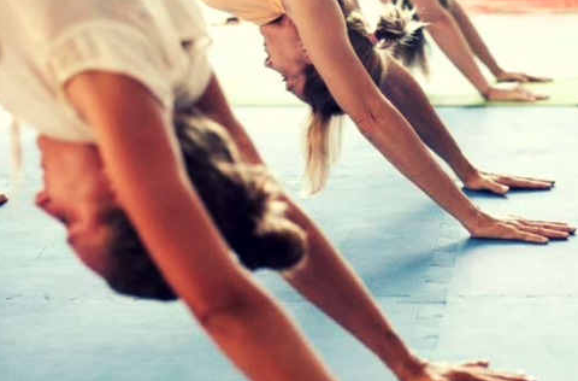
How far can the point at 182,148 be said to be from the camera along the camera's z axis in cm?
145

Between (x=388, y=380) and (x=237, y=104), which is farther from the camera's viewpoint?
(x=237, y=104)

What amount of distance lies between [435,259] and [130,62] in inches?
63.5

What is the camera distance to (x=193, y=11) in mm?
1583

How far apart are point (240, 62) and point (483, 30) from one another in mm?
1340

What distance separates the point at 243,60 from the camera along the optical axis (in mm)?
5394

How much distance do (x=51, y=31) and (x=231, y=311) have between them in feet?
1.36

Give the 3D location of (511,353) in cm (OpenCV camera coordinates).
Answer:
(46, 34, 226)

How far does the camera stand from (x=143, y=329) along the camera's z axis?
2515 mm

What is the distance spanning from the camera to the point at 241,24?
21.1 ft

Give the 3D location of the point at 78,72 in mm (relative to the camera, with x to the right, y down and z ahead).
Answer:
(-256, -143, 1323)

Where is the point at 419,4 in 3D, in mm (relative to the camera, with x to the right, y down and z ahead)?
(472, -672, 3928)

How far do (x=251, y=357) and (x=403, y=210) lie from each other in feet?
6.28

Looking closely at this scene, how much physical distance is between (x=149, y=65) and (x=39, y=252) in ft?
5.85

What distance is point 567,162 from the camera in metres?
3.52

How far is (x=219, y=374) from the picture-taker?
2269 millimetres

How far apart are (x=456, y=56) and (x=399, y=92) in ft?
3.16

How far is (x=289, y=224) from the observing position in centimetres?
154

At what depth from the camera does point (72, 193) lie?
1.52 meters

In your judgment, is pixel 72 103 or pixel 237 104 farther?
pixel 237 104

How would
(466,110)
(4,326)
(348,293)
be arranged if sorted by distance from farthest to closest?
(466,110), (4,326), (348,293)

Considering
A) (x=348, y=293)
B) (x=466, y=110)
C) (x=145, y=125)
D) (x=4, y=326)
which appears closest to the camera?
(x=145, y=125)

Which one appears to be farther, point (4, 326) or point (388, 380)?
point (4, 326)
